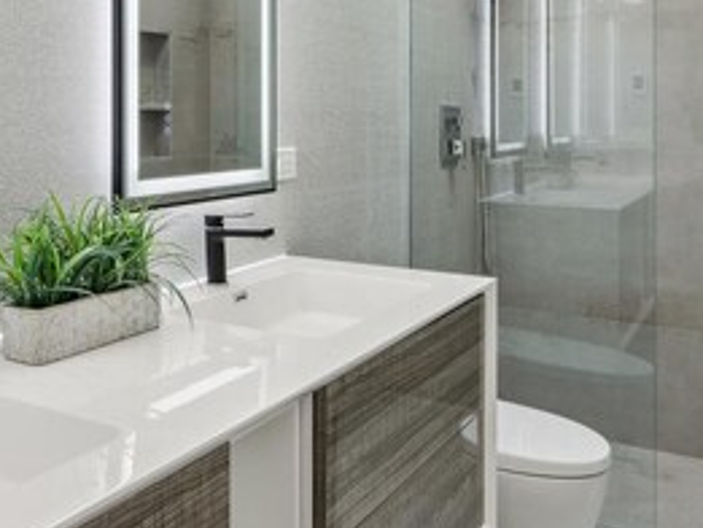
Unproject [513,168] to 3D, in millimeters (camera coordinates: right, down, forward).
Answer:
(510, -322, 2968)

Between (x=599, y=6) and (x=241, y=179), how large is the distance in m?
1.48

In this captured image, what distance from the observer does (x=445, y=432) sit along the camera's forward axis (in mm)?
1709

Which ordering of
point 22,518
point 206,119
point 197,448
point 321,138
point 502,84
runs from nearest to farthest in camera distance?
point 22,518, point 197,448, point 206,119, point 321,138, point 502,84

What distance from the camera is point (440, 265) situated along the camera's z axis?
2971mm

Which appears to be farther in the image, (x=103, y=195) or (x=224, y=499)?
(x=103, y=195)

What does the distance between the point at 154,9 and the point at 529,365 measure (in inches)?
73.8

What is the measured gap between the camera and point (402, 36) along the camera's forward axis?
2.89 metres

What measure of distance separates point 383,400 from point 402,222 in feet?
5.15

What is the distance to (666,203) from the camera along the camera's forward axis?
3416 millimetres

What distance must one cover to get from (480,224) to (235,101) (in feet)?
4.31

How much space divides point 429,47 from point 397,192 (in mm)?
504

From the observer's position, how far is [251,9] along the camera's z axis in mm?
1991

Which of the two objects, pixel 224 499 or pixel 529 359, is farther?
pixel 529 359

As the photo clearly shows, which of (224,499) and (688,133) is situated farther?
(688,133)

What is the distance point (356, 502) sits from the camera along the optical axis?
1.32m

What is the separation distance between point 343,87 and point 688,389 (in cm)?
184

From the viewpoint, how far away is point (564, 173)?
115 inches

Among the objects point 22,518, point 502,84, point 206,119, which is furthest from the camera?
point 502,84

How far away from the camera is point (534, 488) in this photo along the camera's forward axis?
7.27ft

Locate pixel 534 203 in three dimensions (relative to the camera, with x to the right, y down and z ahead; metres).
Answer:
(0.58, -0.21, 2.98)

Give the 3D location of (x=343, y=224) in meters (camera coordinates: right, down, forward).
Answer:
(-0.03, -0.12, 2.52)

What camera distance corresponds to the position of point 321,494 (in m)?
1.22
